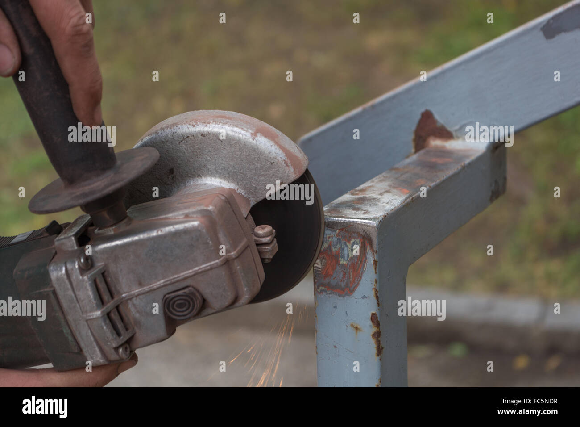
The cutting disc at (243, 173) width (cm)?
Answer:
12.5
